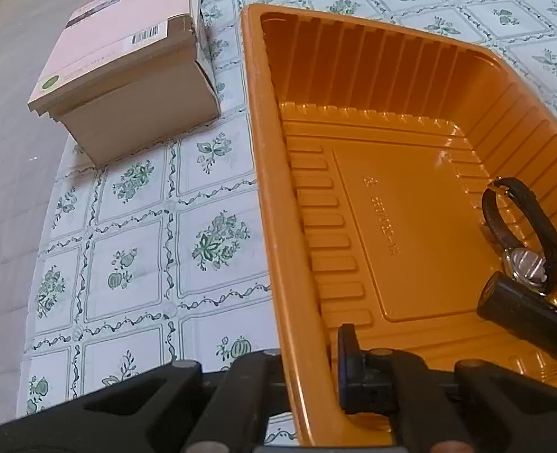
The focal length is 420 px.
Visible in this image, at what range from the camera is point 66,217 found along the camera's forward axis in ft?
1.291

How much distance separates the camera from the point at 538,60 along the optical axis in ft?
1.124

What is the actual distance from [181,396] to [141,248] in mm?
276

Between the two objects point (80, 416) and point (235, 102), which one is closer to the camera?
point (80, 416)

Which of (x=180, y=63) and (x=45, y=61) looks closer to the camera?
(x=180, y=63)

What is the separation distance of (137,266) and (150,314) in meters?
0.048

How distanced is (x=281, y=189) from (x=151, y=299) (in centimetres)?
18.9

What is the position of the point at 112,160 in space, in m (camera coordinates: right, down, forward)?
(-0.178, -0.070, 0.419)

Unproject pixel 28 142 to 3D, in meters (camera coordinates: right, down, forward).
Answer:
(-0.362, -0.119, 0.515)

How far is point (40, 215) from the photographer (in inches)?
16.27

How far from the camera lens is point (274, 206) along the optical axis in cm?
15.4

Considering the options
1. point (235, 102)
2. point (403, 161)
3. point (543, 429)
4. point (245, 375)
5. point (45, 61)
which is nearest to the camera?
point (543, 429)

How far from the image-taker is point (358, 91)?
28.2 cm

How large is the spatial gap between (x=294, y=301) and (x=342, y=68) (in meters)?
0.197

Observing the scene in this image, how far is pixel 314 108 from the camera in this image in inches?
11.20

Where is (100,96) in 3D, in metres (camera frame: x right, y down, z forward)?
(-0.173, -0.123, 0.363)

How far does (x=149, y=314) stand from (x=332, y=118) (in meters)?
0.193

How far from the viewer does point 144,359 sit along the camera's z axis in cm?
27.8

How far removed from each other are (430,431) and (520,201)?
189mm

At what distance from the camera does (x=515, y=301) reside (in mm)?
186

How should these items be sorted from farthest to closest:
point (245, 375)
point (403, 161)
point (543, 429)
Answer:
point (403, 161), point (245, 375), point (543, 429)

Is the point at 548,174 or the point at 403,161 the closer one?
the point at 548,174

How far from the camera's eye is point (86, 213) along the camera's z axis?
1.267 feet
